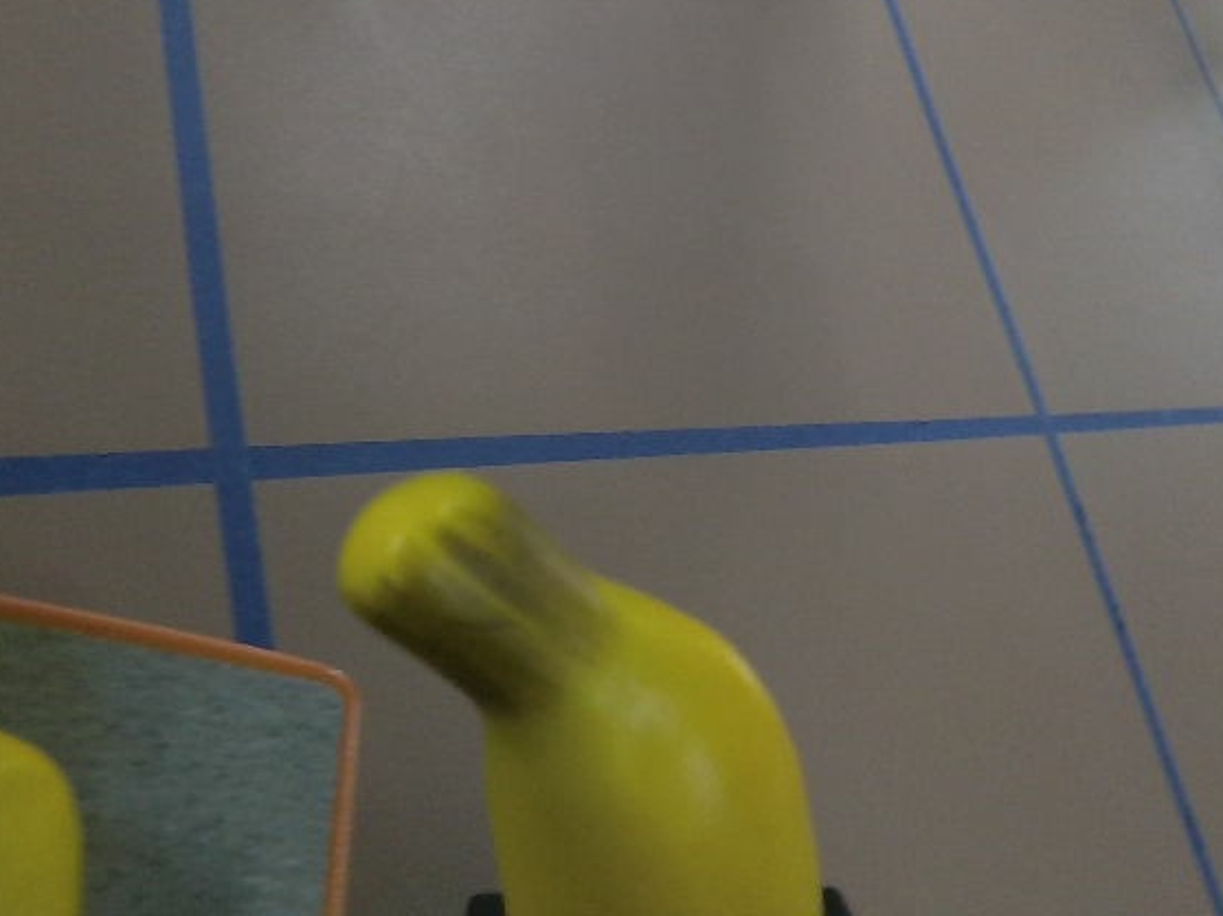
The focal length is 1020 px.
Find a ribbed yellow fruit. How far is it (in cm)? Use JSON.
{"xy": [642, 772], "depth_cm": 13.5}
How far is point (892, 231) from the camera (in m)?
0.501
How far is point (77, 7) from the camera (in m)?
0.312
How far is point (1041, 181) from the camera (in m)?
0.599
